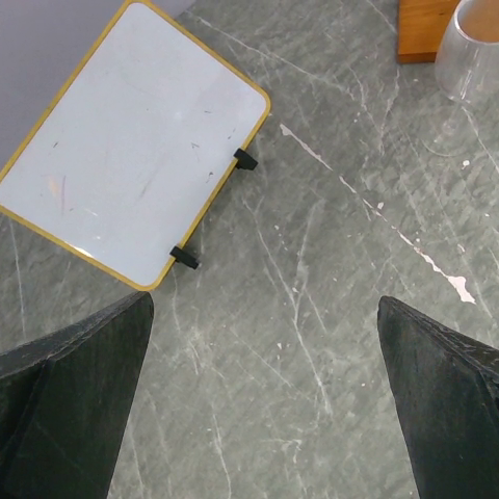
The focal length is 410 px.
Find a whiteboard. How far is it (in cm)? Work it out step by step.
Pixel: (124, 163)
Endpoints: (66, 247), (207, 49)
Span in pixels = √((207 − 66)² + (247 − 49)²) = 243 px
True span ≈ 29.5 cm
Distance = focal length × true span / span in pixels = 410 × 29.5 / 243 = 49.8 cm
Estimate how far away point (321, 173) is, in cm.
51.7
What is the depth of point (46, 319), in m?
0.549
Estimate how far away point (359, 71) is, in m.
0.543
